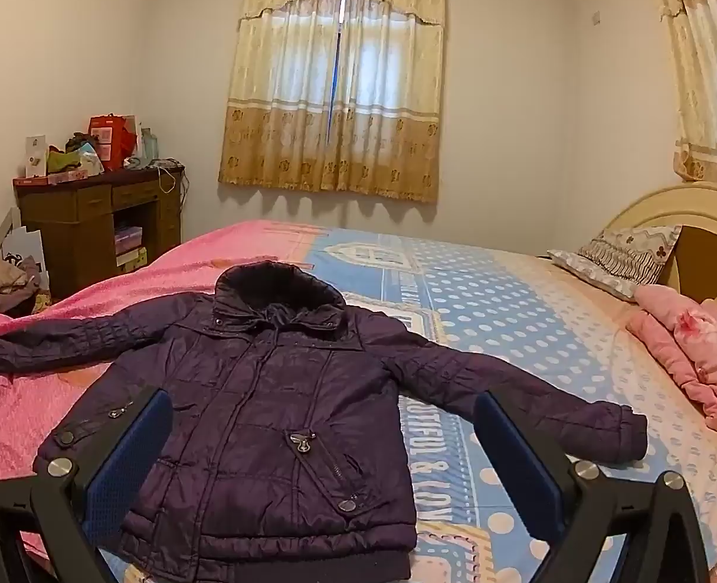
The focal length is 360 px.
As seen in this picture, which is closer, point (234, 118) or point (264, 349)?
point (264, 349)

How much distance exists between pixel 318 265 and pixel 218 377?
621mm

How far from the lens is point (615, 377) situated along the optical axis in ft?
1.917

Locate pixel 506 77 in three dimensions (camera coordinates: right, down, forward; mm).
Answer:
(977, -1338, 1888)

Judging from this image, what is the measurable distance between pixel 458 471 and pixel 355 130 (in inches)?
81.18

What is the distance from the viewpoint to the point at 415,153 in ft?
6.825

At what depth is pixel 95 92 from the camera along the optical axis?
163.4 centimetres

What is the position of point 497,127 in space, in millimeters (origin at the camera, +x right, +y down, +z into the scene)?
(897, -1017, 2008)

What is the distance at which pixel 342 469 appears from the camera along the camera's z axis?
32.9cm

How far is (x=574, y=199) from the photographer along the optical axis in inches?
76.53

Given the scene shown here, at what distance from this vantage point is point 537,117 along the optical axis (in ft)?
6.399

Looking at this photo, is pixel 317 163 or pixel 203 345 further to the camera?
pixel 317 163

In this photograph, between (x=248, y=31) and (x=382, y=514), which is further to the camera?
(x=248, y=31)

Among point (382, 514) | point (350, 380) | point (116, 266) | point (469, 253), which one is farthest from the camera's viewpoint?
point (116, 266)

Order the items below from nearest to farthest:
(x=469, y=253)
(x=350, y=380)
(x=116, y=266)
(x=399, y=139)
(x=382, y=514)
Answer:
1. (x=382, y=514)
2. (x=350, y=380)
3. (x=469, y=253)
4. (x=116, y=266)
5. (x=399, y=139)

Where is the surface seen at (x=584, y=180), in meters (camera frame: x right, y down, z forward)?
(1.380, -0.650, 1.814)

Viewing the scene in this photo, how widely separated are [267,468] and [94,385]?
0.891 feet

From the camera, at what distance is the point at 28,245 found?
1.280 m

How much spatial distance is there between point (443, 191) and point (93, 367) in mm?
2114

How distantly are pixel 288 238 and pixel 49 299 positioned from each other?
130.1 centimetres

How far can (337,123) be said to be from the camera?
6.723 ft

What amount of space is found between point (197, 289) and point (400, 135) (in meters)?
1.728

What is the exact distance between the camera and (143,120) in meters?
2.102
